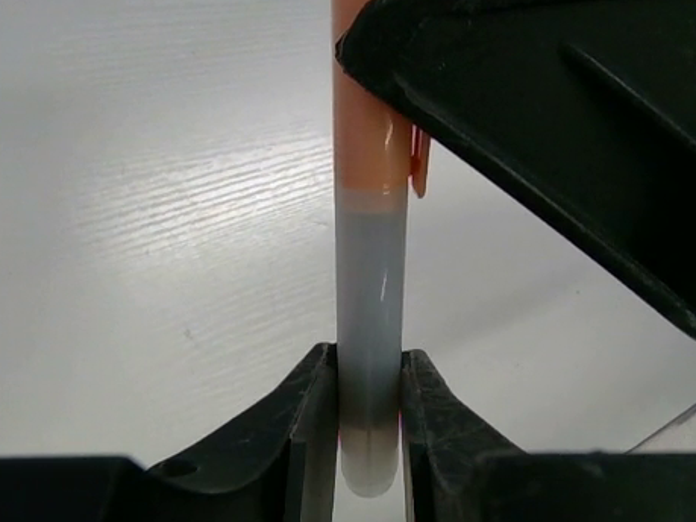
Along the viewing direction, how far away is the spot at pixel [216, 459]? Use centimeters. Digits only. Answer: 7.8
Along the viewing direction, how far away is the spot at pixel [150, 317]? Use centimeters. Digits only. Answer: 31.7
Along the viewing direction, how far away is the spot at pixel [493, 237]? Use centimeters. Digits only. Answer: 41.3
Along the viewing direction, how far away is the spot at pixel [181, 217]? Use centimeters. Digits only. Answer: 33.7
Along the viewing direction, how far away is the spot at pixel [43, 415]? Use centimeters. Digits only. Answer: 28.8
